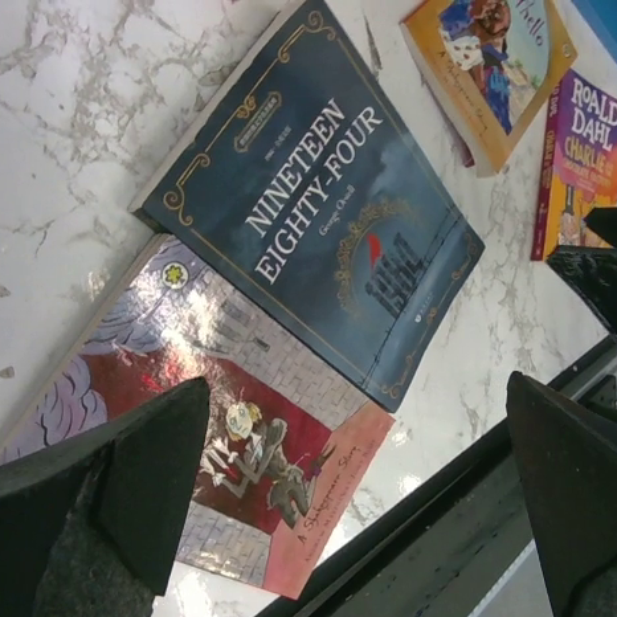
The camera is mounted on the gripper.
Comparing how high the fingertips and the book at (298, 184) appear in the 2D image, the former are lower.
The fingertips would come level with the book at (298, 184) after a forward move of 0.15 m.
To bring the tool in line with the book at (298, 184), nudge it left.
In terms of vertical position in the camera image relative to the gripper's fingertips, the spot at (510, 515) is further down.
